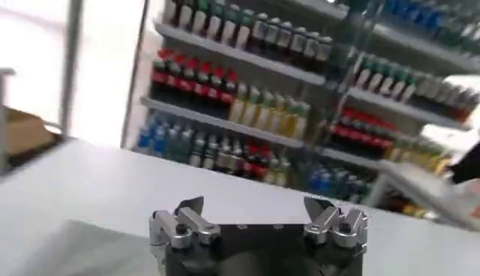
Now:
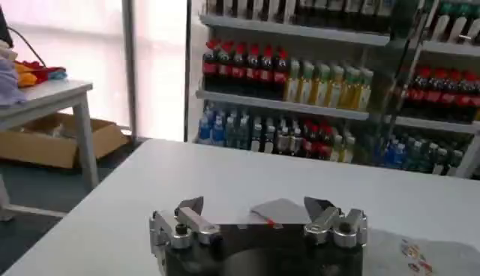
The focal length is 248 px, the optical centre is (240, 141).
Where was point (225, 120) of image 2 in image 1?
[167, 131]
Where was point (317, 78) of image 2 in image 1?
[261, 104]
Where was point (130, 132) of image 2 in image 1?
[59, 130]
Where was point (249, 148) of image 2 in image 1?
[188, 161]
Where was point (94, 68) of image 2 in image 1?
[22, 52]
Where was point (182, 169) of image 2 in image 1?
[108, 175]
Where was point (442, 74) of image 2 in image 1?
[362, 117]
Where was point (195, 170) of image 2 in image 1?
[122, 178]
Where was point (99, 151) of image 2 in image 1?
[14, 146]
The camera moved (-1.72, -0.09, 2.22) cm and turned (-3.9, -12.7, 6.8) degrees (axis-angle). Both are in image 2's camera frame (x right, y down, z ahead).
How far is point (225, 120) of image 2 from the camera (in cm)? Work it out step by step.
Same point in image 1: (167, 131)
Lens distortion: small
With the camera's turn undone = (167, 131) rotated by (3.9, 12.7, -6.8) degrees = (222, 120)
Parallax in x = 222 − 225 = -3 px, too small to triangulate
Depth by eye ≈ 138.5 cm
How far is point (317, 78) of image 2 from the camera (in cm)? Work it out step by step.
Same point in image 1: (261, 104)
Lens distortion: small
With the camera's turn undone = (261, 104) rotated by (3.9, 12.7, -6.8) degrees = (313, 79)
Parallax in x = 313 − 317 = -4 px, too small to triangulate
Depth by eye ≈ 125.3 cm
